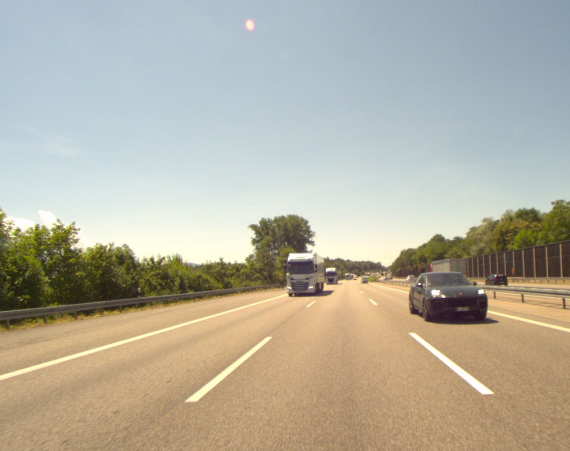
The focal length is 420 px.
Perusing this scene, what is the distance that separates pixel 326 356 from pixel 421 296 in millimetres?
8631

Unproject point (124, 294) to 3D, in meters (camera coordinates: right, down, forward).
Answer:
(-12.45, 5.73, 35.14)

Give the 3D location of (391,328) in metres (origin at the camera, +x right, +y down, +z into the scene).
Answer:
(3.39, 3.22, 12.46)

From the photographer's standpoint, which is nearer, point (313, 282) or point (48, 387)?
point (48, 387)

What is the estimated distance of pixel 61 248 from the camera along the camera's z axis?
28.9 meters

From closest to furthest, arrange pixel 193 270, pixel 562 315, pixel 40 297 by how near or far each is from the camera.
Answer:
1. pixel 562 315
2. pixel 40 297
3. pixel 193 270

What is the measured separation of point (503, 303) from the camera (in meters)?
20.4

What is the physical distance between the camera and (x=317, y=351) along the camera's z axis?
913 cm

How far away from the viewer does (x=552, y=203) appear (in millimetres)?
54709

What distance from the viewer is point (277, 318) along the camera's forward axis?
1756 cm

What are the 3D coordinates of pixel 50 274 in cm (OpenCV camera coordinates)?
(-1396, 325, 2770)

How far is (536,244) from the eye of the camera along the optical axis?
65.9 meters

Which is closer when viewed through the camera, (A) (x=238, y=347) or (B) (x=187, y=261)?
(A) (x=238, y=347)

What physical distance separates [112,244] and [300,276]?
1516cm

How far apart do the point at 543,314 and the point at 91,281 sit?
89.8 ft

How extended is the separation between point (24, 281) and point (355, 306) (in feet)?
53.6

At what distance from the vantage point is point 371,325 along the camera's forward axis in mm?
13565

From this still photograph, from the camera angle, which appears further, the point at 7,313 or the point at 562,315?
the point at 7,313

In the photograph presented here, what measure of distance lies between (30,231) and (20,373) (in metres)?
23.6

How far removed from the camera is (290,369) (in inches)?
296

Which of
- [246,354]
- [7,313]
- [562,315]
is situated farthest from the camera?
[7,313]

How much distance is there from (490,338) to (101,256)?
28.0 meters

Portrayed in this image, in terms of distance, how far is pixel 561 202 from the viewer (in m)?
54.1
